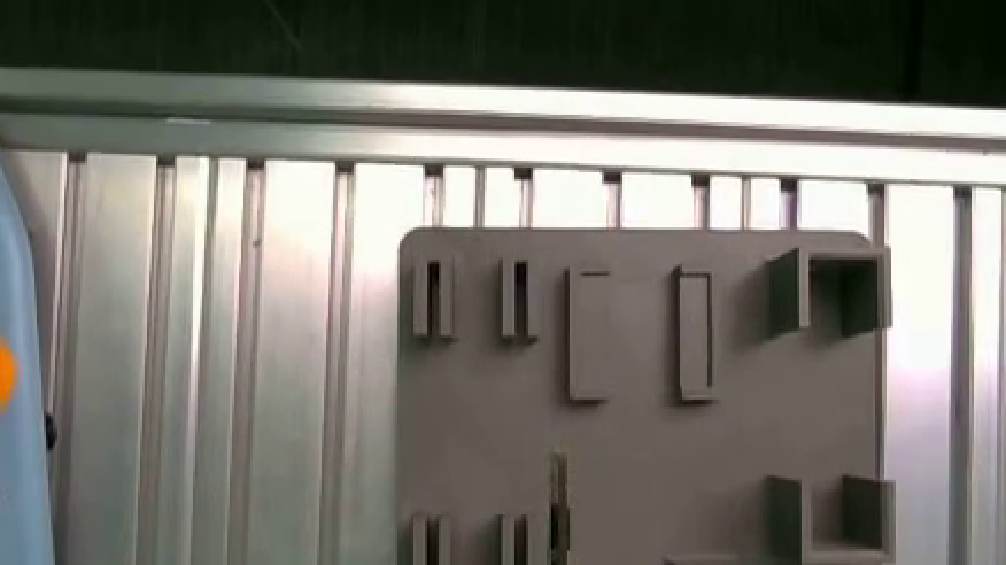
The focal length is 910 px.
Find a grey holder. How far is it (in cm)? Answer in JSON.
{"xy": [697, 366], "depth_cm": 38.6}
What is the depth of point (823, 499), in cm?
39.2
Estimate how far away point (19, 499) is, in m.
0.356
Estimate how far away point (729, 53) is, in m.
1.219
